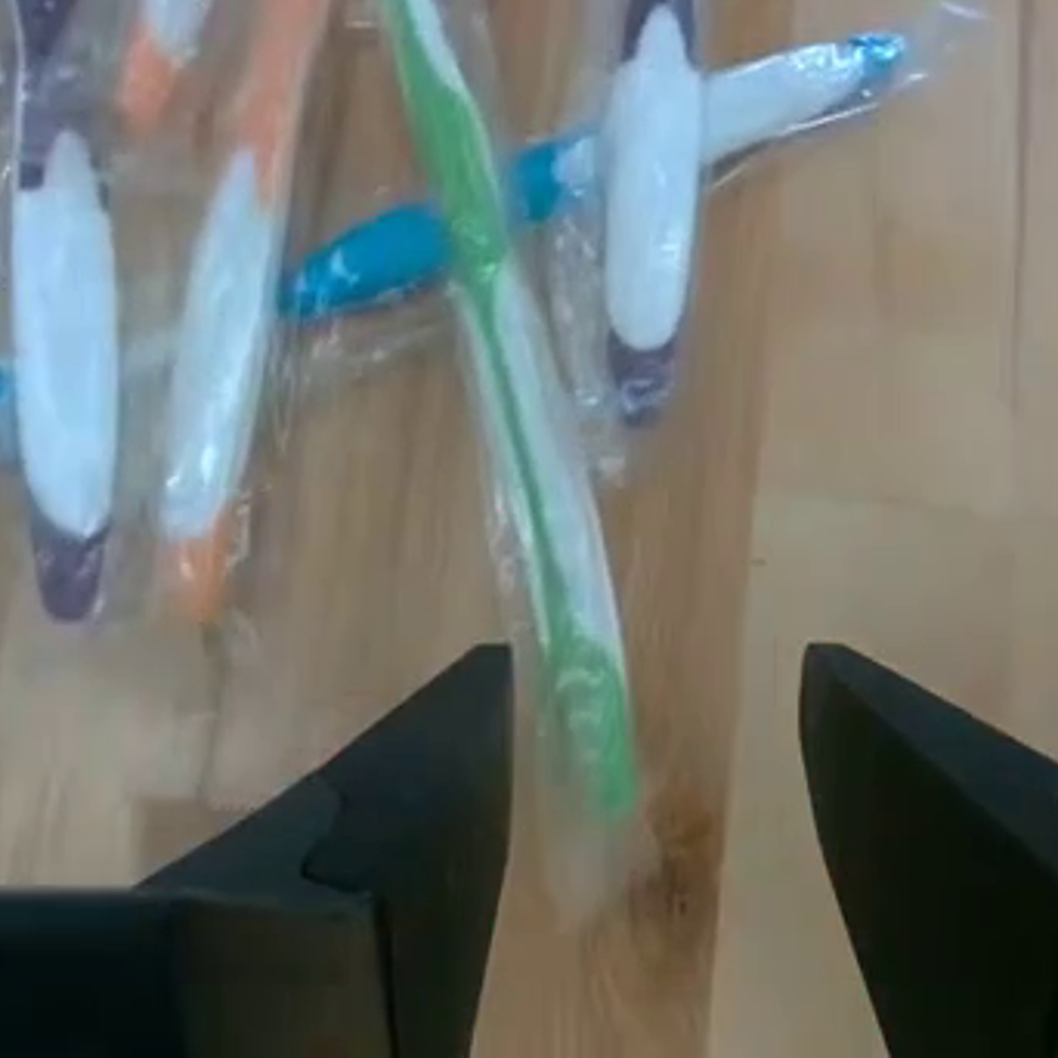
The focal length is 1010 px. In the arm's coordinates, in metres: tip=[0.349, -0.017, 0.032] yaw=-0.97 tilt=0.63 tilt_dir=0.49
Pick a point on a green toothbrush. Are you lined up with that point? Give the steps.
Green toothbrush: pixel (508, 471)
Spot straight below the gripper: (628, 714)
Offset right in the picture ≈ -0.018 m
Offset up in the picture ≈ 0.037 m
Picture right, in the arm's axes = (cos(yaw), sin(yaw)) = (cos(-0.97), sin(-0.97)) = (0.565, -0.825)
Picture up, in the arm's axes = (-sin(yaw), cos(yaw)) = (0.825, 0.565)
Move = offset right × picture right + offset up × picture up = -0.018 × (0.565, -0.825) + 0.037 × (0.825, 0.565) = (0.020, 0.036) m
New position = tip + move = (0.349, -0.017) + (0.020, 0.036) = (0.369, 0.019) m
Length of the move = √(0.020² + 0.036²) = 0.041 m
Lined up (within 0.02 m)? 0.041 ≥ 0.02, so no
